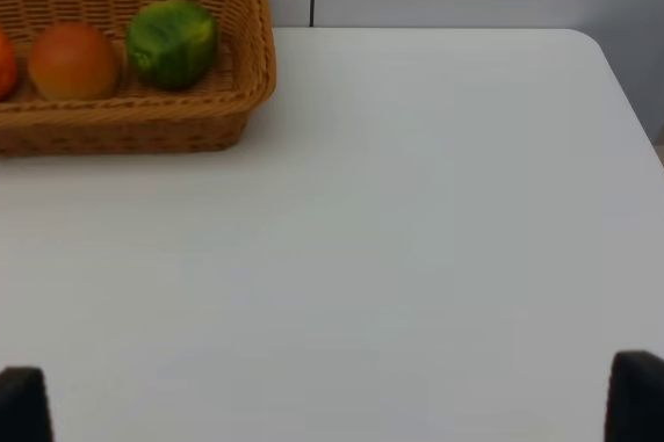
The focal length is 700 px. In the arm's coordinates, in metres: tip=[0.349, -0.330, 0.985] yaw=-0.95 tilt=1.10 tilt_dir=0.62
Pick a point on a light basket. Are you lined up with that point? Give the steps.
Light basket: pixel (107, 129)
Spot straight below the gripper: below the image
Error right in the image ~ -0.138 m
Error up in the image ~ 0.314 m
Image right, in the arm's axes = (cos(yaw), sin(yaw)) = (cos(-0.95), sin(-0.95)) = (0.582, -0.813)
Image up, in the arm's axes = (-sin(yaw), cos(yaw)) = (0.813, 0.582)
Move = error right * image right + error up * image up = -0.138 * (0.582, -0.813) + 0.314 * (0.813, 0.582) = (0.175, 0.295) m
New position = tip + move = (0.349, -0.330) + (0.175, 0.295) = (0.524, -0.035) m
Distance to move = sqrt(0.175**2 + 0.295**2) = 0.343 m
Lined up (within 0.02 m)? 0.343 >= 0.02, so no
